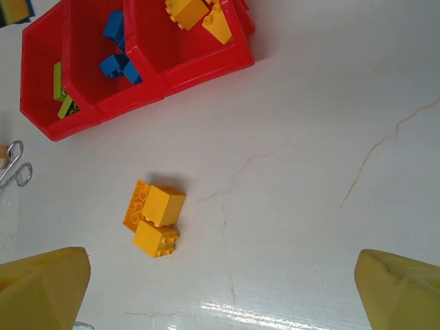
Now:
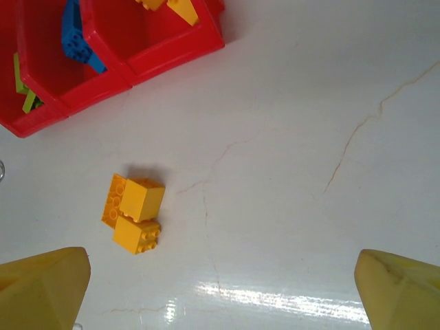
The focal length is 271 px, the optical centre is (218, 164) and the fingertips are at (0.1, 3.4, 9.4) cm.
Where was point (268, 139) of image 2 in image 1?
[288, 155]
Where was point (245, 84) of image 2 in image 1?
[270, 101]
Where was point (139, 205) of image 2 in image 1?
[161, 211]
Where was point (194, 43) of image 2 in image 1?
[226, 60]
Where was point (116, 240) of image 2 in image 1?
[136, 243]
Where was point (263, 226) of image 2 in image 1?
[279, 237]
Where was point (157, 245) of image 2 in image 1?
[175, 251]
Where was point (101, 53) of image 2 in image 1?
[139, 65]
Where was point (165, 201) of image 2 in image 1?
[184, 208]
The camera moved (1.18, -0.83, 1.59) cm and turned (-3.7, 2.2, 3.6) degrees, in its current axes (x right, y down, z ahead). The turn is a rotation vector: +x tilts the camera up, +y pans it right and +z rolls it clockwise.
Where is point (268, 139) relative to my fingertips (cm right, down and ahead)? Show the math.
Same point in image 1: (288, 155)
Lens distortion: small
Without the rotation = (288, 155) rotated by (3.7, -2.2, -3.6) degrees = (276, 134)
Parallax in x = 276 - 268 = 8 px, too small to triangulate
Estimated depth ≈ 26.1 cm
Right of the camera = (x - centre x) * depth / focal length = (268 - 218) * 26.1 / 271 = 4.8 cm
Down from the camera = (y - centre y) * depth / focal length = (139 - 164) * 26.1 / 271 = -2.4 cm
Offset = (right, down, depth) - fingertips = (4.8, -2.4, 26.1) - (0.1, 3.4, 9.4) = (4.7, -5.8, 16.7) cm
Is that point where the fingertips would close? no
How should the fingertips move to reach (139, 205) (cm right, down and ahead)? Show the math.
Same point in image 1: (161, 211)
Lens distortion: small
Without the rotation = (161, 211) rotated by (3.7, -2.2, -3.6) degrees = (153, 197)
Parallax in x = 153 - 139 = 14 px
Pixels from centre = 153 - 218 = -65 px
Depth = (focal length * move right - pixels from centre * move ahead) / parallax = (271 * 1.18 - (-65) * 1.59) / 14 = (319.78 - (-103.35)) / 14 = 423.13 / 14 = 30.2 cm
Right of the camera = (x - centre x) * depth / focal length = (139 - 218) * 30.2 / 271 = -8.8 cm
Down from the camera = (y - centre y) * depth / focal length = (205 - 164) * 30.2 / 271 = 4.6 cm
Offset = (right, down, depth) - fingertips = (-8.8, 4.6, 30.2) - (0.1, 3.4, 9.4) = (-8.9, 1.2, 20.8) cm
Is that point where the fingertips would close? no
